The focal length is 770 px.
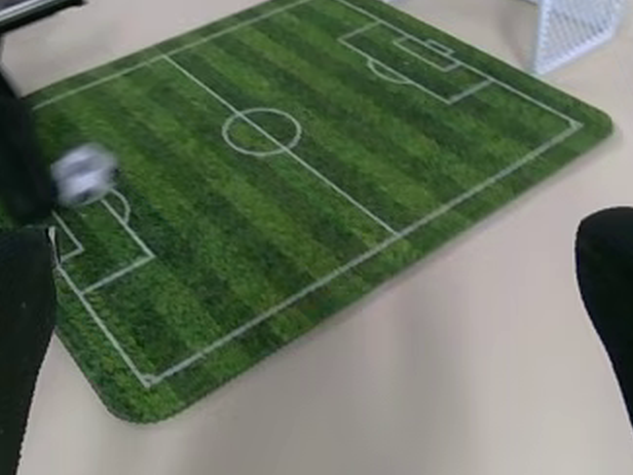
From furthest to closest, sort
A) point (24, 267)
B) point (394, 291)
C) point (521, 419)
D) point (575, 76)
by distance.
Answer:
point (575, 76)
point (394, 291)
point (521, 419)
point (24, 267)

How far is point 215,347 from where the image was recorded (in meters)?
0.25

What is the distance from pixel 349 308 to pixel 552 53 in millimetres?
185

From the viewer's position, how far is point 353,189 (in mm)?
308

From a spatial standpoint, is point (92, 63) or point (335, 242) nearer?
point (335, 242)

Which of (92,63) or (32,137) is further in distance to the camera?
(92,63)

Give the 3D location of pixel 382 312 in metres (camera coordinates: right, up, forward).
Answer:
(0.022, -0.025, 0.261)

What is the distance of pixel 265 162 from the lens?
323 mm

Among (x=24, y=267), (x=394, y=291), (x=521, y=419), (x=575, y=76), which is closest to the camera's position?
(x=24, y=267)

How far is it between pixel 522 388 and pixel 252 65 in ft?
0.71

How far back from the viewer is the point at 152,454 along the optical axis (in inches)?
8.92

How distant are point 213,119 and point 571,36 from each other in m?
0.18

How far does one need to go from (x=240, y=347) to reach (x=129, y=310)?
4.3 centimetres

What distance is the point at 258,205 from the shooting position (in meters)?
0.30

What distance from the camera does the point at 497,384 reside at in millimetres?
238

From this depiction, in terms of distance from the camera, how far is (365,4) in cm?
42.3

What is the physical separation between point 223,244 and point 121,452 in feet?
0.29

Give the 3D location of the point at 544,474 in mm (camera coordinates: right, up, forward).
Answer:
(62, -65, 216)

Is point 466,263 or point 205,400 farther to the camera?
point 466,263

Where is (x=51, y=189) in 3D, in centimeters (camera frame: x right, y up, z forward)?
(-10.1, 1.9, 28.8)

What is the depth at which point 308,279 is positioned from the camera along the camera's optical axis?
27.3 cm

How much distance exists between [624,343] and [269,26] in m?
0.35

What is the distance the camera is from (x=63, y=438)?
0.758 ft
